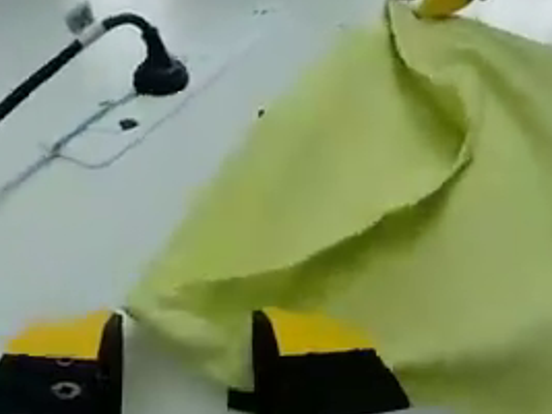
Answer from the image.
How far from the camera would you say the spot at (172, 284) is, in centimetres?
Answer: 13.4 centimeters
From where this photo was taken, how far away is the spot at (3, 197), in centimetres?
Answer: 18.6 centimeters
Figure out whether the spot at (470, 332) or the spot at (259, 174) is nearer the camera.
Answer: the spot at (470, 332)
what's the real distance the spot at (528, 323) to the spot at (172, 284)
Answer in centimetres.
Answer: 12.0 centimeters
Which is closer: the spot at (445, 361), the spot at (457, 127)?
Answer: the spot at (445, 361)
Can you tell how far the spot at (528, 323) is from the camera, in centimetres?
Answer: 12.7 centimeters
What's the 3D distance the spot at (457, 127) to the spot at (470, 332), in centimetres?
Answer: 12.4 centimeters
